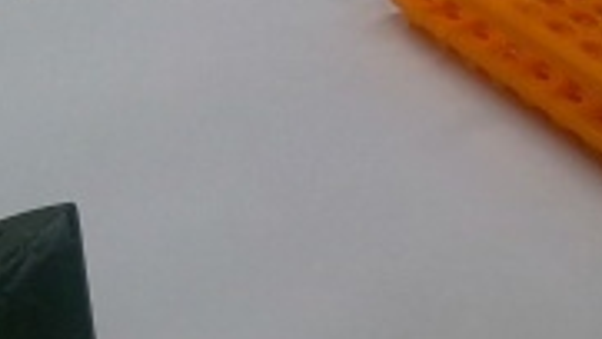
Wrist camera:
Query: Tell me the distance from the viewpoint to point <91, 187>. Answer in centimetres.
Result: 30.1
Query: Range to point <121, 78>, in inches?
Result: 14.2
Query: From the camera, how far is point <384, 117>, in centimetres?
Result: 36.6
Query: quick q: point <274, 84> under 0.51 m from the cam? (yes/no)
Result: Yes.
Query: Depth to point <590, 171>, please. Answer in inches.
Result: 14.0
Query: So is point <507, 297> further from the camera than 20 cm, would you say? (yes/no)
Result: Yes.
